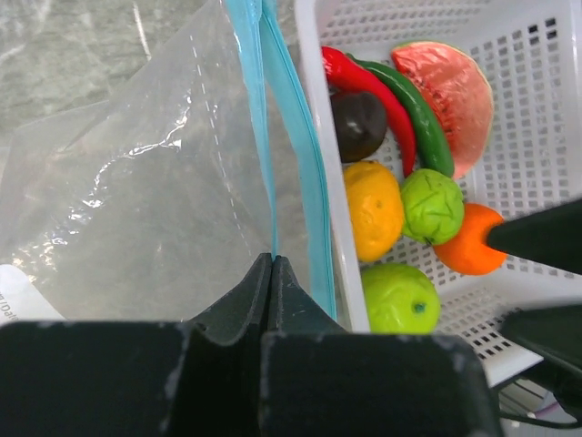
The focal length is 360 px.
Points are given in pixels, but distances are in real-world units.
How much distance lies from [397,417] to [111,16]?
1.118ft

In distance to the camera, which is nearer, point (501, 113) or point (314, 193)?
point (314, 193)

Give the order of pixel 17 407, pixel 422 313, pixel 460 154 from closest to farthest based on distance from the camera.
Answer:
pixel 17 407 → pixel 422 313 → pixel 460 154

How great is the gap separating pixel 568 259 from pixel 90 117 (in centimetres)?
33.6

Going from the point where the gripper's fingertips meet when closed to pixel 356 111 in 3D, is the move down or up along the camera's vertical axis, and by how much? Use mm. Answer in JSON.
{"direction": "up", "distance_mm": 106}

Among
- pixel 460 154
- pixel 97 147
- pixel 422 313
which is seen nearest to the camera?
pixel 97 147

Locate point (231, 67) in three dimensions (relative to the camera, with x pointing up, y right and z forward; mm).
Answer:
(135, -52, 313)

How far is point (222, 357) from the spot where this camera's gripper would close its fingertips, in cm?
10.6

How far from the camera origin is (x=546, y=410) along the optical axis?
1.533 feet

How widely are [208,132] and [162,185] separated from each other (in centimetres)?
6.1

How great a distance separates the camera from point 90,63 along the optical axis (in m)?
0.277

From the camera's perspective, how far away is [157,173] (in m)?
0.302

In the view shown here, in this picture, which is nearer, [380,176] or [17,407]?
[17,407]

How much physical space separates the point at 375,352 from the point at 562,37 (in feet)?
1.316

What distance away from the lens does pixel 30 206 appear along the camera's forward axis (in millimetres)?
273

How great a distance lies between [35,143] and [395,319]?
32.1 centimetres

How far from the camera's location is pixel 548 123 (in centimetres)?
33.5

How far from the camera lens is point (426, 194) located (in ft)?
1.046

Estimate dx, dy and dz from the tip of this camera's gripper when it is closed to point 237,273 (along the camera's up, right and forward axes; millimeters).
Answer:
(-32, -43, 184)

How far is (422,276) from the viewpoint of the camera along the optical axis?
0.322 metres

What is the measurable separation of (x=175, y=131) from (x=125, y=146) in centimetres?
4.3

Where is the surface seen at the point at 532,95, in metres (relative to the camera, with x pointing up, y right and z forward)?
(0.121, 0.235, 0.340)

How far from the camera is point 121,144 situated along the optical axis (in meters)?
0.290

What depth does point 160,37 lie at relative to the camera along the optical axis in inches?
11.48

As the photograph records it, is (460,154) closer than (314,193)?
No

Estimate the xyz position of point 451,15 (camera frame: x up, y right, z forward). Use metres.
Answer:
(0.192, 0.152, 0.330)

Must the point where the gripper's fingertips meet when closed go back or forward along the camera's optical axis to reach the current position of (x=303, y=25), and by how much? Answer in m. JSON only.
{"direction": "forward", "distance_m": 0.074}
